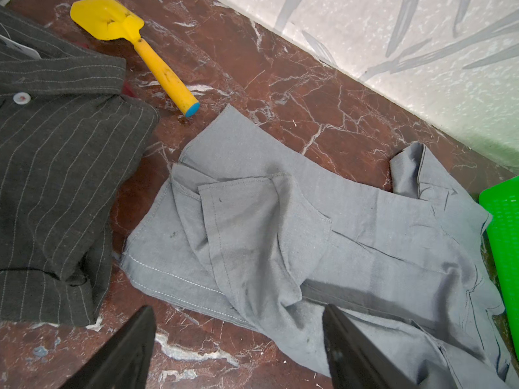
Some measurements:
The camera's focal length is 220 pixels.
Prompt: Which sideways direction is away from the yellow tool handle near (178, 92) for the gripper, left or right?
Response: right

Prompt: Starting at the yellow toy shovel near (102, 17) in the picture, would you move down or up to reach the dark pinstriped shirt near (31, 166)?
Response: down

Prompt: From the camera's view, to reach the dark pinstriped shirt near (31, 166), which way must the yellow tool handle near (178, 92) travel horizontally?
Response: left

